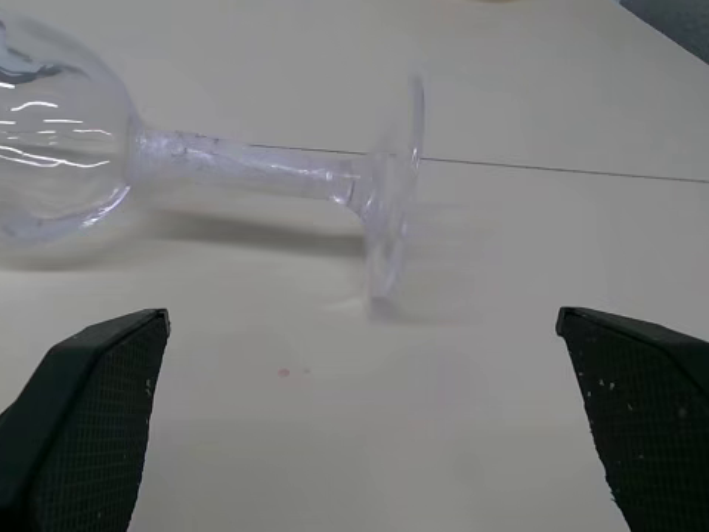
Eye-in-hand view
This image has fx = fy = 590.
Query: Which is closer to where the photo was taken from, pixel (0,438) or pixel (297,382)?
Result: Pixel (0,438) is closer to the camera.
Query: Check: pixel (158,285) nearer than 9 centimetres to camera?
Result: no
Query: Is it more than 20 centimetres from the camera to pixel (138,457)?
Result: no
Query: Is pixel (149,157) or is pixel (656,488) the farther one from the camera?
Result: The farther one is pixel (149,157).
